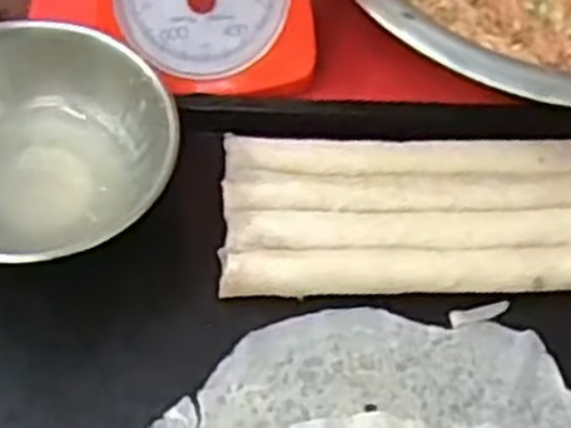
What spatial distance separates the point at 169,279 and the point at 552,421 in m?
0.209

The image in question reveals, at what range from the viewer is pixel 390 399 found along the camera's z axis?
475mm

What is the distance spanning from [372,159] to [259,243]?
88 millimetres

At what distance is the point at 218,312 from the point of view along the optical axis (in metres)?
0.497

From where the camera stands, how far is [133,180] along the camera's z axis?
1.711ft

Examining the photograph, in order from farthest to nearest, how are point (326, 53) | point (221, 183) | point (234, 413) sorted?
point (326, 53) → point (221, 183) → point (234, 413)

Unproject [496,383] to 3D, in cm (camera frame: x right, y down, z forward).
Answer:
(10.8, 8.7, 48.5)

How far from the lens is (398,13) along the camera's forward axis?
521 mm

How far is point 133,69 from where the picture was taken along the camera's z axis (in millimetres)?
511

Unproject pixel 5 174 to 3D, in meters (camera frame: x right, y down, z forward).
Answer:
(-0.154, -0.022, 0.501)

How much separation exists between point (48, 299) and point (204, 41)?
19.0 centimetres

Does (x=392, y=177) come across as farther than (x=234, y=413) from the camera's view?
Yes

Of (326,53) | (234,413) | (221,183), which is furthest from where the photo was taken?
(326,53)

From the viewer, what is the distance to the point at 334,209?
1.698 ft

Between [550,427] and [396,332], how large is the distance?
0.088 meters

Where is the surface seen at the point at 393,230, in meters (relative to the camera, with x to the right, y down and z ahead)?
(0.058, 0.009, 0.508)

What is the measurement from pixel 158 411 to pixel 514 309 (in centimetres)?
19.9

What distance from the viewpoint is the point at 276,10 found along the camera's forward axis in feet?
1.885

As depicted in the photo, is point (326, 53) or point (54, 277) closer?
point (54, 277)

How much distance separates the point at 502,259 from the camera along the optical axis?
1.649ft

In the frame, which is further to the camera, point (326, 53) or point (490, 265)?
point (326, 53)

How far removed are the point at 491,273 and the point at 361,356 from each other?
83mm

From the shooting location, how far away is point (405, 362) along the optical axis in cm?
48.9
